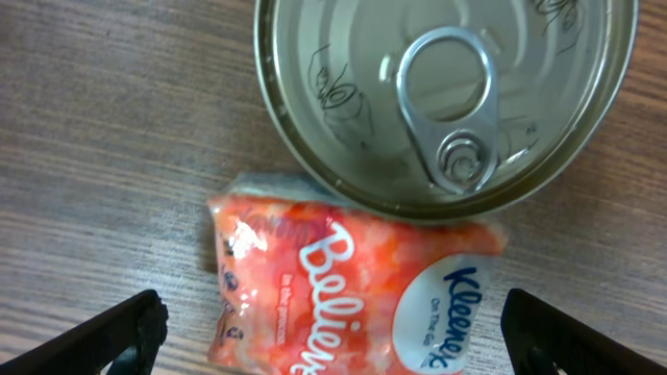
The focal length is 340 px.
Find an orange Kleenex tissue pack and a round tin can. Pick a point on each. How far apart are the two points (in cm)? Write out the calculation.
Orange Kleenex tissue pack: pixel (354, 286), depth ≈ 7.7 cm
Round tin can: pixel (443, 99), depth ≈ 7.2 cm
Difference in the image plane ≈ 4.5 cm
Depth difference = 7.7 - 7.2 = 0.5 cm
Straight-line distance = √(difference in the image plane² + depth difference²) = √(4.5² + 0.5²) = 4.5 cm
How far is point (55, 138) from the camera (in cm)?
10.2
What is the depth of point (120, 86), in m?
0.10
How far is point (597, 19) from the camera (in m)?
0.07
